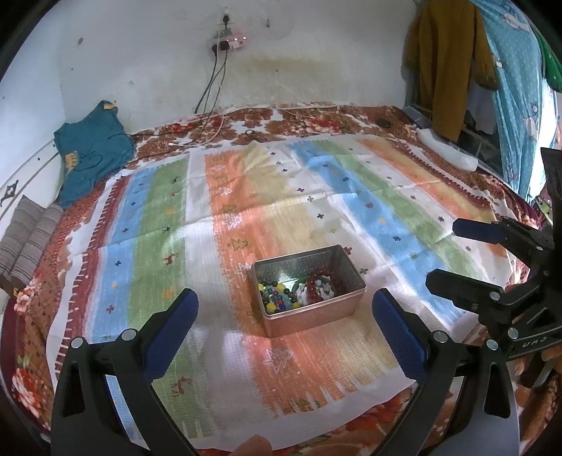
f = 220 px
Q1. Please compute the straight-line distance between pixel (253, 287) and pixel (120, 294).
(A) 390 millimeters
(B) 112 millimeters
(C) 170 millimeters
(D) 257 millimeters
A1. (D)

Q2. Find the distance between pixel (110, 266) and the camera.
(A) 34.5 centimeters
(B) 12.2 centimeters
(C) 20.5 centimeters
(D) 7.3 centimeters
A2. (A)

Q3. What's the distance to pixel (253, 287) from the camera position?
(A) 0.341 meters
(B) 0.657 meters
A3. (A)

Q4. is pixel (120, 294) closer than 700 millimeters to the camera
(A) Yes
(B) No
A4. (A)

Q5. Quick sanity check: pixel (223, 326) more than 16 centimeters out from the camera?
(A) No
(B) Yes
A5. (B)

